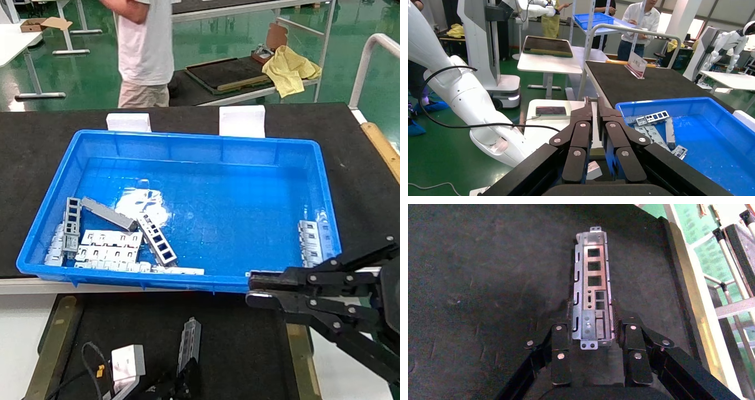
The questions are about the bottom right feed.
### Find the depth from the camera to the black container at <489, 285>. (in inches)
5.6 in.

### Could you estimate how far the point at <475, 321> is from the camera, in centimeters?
13.1 cm.

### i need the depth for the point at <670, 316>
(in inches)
10.8 in.

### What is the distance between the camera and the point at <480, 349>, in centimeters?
12.7 cm.

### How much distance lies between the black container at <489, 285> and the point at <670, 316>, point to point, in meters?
0.250 m.

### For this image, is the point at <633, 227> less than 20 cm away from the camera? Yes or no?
No.

